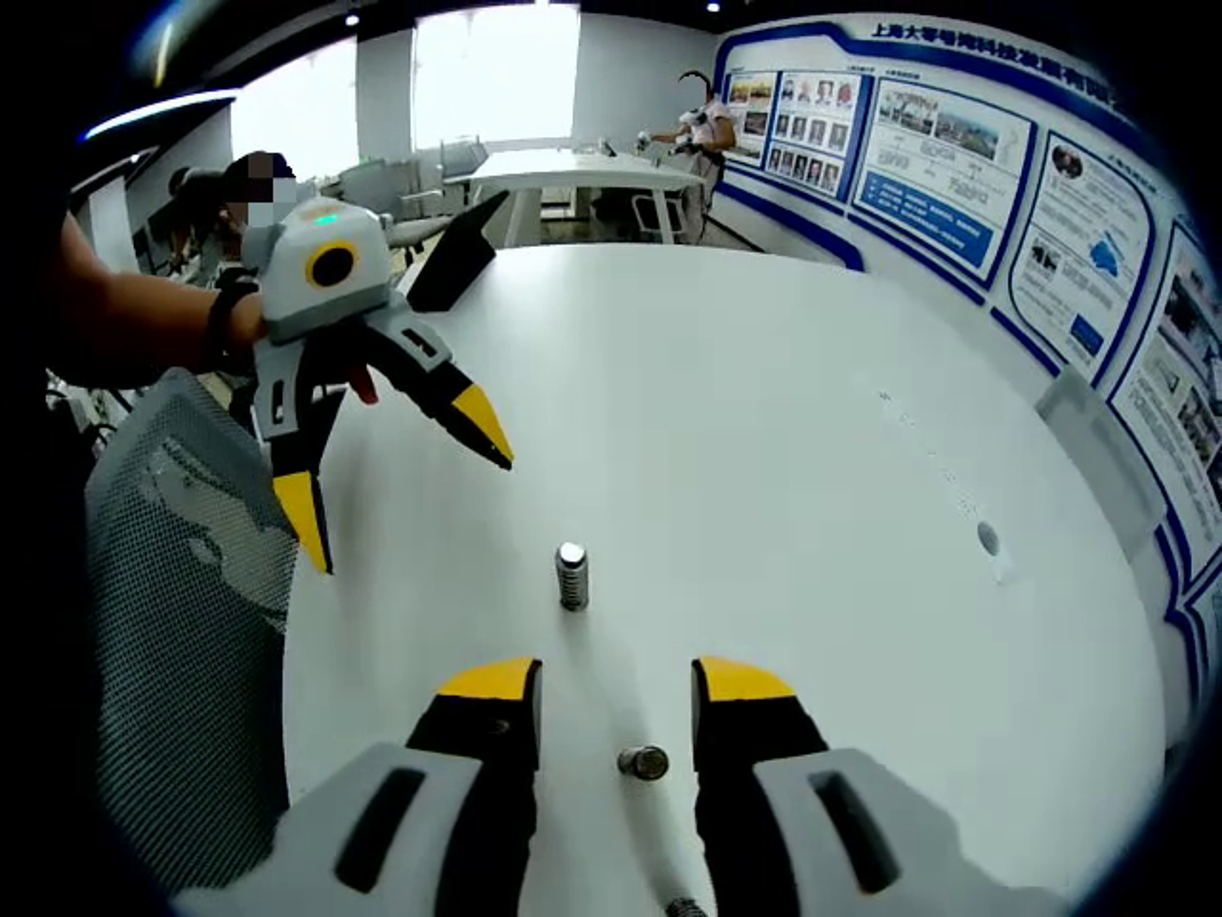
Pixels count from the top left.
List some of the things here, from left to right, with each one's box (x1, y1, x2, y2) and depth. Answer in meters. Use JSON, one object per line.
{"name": "white table", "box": [284, 245, 1163, 915], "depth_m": 0.308}
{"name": "gray office chair", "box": [338, 160, 451, 264], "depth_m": 1.641}
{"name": "gray office chair", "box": [437, 136, 489, 210], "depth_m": 2.693}
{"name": "white table", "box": [462, 149, 701, 248], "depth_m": 1.512}
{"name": "metal screw", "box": [554, 543, 588, 611], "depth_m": 0.181}
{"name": "metal screw", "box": [617, 745, 668, 781], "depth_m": 0.122}

